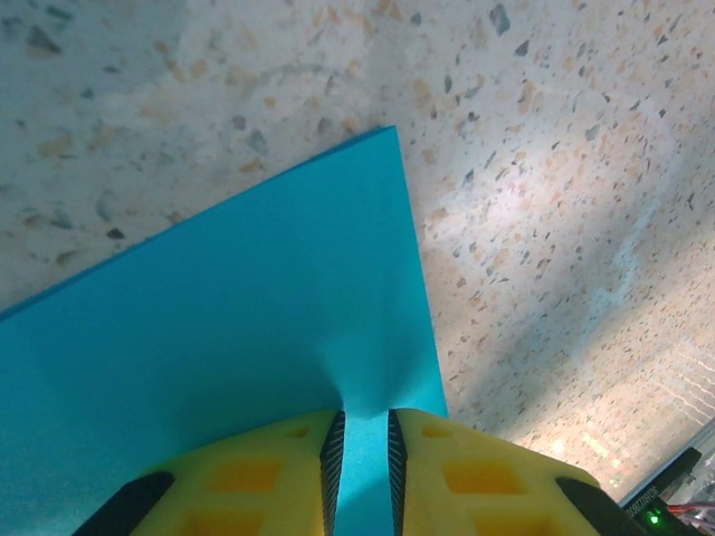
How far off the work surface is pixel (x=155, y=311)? around 0.0 in
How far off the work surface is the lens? around 2.1 in
